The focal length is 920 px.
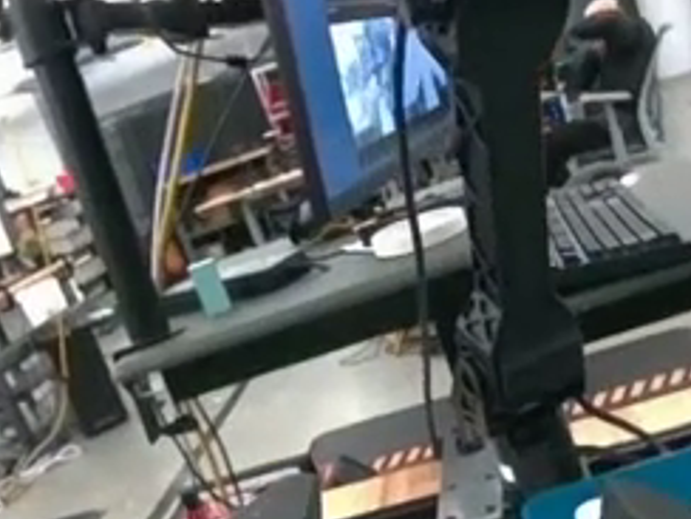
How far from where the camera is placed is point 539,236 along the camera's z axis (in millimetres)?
557

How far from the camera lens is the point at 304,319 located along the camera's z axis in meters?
1.002

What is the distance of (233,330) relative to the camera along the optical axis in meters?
1.013

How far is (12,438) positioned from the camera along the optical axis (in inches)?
180.24

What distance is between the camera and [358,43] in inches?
31.92

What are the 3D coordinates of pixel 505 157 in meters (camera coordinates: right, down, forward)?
(0.090, -0.056, 0.518)

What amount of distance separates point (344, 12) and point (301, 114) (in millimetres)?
122

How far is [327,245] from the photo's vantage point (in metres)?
1.264

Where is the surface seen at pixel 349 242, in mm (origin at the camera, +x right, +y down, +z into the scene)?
(7, -20, 1222)

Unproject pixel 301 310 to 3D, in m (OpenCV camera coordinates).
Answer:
(-0.047, 0.058, 1.002)

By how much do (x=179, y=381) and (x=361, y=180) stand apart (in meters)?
0.364

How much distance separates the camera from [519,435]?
65.3 cm

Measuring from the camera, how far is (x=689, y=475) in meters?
0.556

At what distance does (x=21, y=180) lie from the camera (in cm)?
488.2
